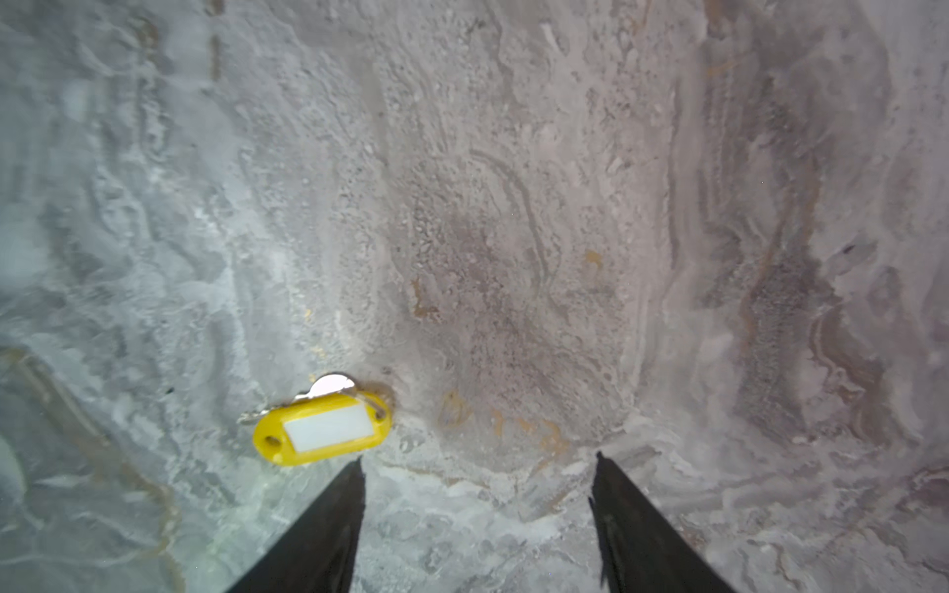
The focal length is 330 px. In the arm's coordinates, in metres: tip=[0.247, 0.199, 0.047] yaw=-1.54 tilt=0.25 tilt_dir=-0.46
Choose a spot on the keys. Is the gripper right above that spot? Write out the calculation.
Keys: at (323, 429)
Going straight down, the gripper lands at: (462, 403)
Offset right in the picture ≈ -0.050 m
Offset up in the picture ≈ -0.004 m
Picture right, in the arm's axes = (cos(yaw), sin(yaw)) = (cos(-1.54), sin(-1.54)) = (0.031, -1.000)
Picture up, in the arm's axes = (-sin(yaw), cos(yaw)) = (1.000, 0.031)
Move = offset right · picture right + offset up · picture up = -0.050 · (0.031, -1.000) + (-0.004) · (1.000, 0.031) = (-0.006, 0.050) m
New position = tip + move = (0.247, 0.199) + (-0.006, 0.050) = (0.241, 0.249) m
Length of the move = √((-0.006)² + 0.050²) = 0.050 m
Lined up (within 0.02 m)? 0.050 ≥ 0.02, so no
